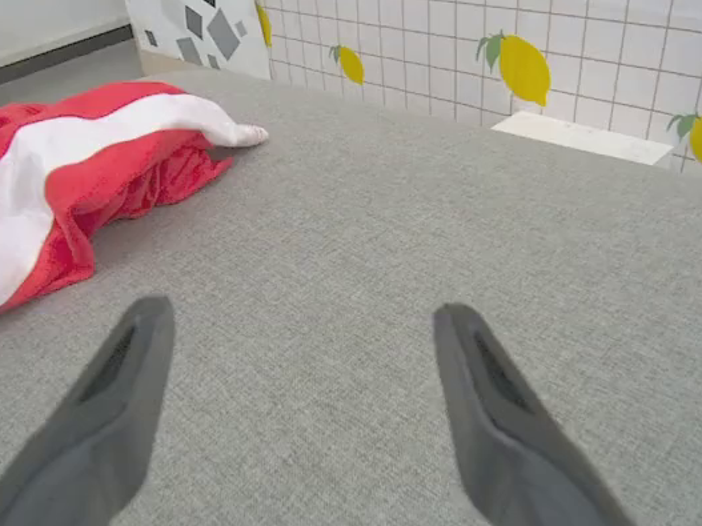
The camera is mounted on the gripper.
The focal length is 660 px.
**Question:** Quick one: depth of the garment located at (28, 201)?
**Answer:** 26.5 cm

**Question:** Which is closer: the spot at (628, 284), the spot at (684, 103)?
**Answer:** the spot at (628, 284)

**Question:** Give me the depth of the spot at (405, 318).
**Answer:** 26.4 cm

